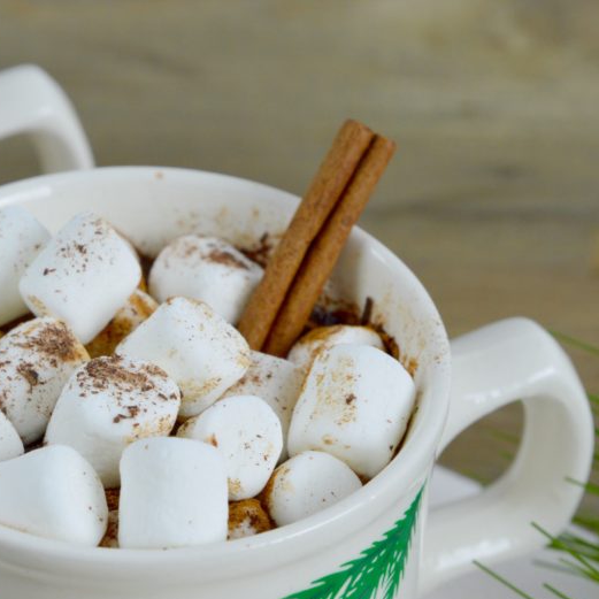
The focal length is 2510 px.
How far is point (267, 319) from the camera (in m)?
0.384
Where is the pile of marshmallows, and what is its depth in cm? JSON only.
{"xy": [116, 386], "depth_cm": 35.2}
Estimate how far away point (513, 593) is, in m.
0.436
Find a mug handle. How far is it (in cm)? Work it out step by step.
Pixel: (536, 459)
Endpoints: (486, 563), (538, 325)
Size in the image = sqrt((538 - 486)^2 + (563 - 325)^2) = 244 px
Real size: about 3.8 cm
Depth = focal length * real size / size in the image = 2510 * 3.8 / 244 = 39.1 cm
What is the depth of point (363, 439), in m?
0.351
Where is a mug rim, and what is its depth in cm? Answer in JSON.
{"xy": [102, 557], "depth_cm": 32.8}
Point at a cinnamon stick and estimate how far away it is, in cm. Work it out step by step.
Pixel: (304, 231)
Endpoints: (247, 339), (360, 123)
Size in the image = sqrt((360 - 247)^2 + (339 - 123)^2) = 244 px
Real size: about 3.7 cm
Depth = focal length * real size / size in the image = 2510 * 3.7 / 244 = 38.1 cm
